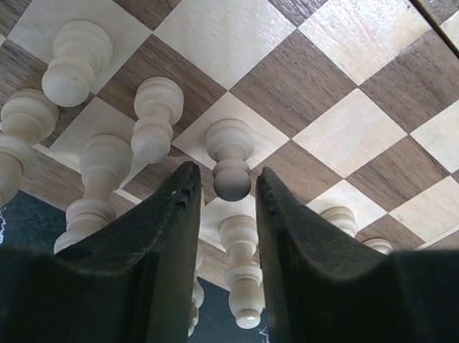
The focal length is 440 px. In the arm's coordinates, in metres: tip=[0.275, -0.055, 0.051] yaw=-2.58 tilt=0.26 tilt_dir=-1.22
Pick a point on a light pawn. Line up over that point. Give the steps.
Light pawn: at (229, 146)
Going straight down, the gripper lands at: (226, 173)
Error right in the picture ≈ 0.001 m
Error up in the picture ≈ 0.009 m
Picture right, in the arm's axes = (cos(yaw), sin(yaw)) = (cos(-2.58), sin(-2.58)) = (-0.846, -0.533)
Picture up, in the arm's axes = (-sin(yaw), cos(yaw)) = (0.533, -0.846)
Move = error right × picture right + error up × picture up = 0.001 × (-0.846, -0.533) + 0.009 × (0.533, -0.846) = (0.004, -0.008) m
Goal = tip + move = (0.275, -0.055) + (0.004, -0.008) = (0.279, -0.063) m
Length of the move = √(0.004² + (-0.008)²) = 0.009 m
Already lined up (within 0.02 m)? 0.009 < 0.02, so yes
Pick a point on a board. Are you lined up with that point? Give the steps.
Board: at (299, 68)
Going straight down, the gripper lands at: (226, 173)
Error right in the picture ≈ 0.023 m
Error up in the picture ≈ 0.035 m
Picture right, in the arm's axes = (cos(yaw), sin(yaw)) = (cos(-2.58), sin(-2.58)) = (-0.846, -0.533)
Picture up, in the arm's axes = (-sin(yaw), cos(yaw)) = (0.533, -0.846)
Move = error right × picture right + error up × picture up = 0.023 × (-0.846, -0.533) + 0.035 × (0.533, -0.846) = (-0.001, -0.042) m
Goal = tip + move = (0.275, -0.055) + (-0.001, -0.042) = (0.274, -0.097) m
Length of the move = √((-0.001)² + (-0.042)²) = 0.042 m
Lined up (within 0.02 m)? 0.042 ≥ 0.02, so no
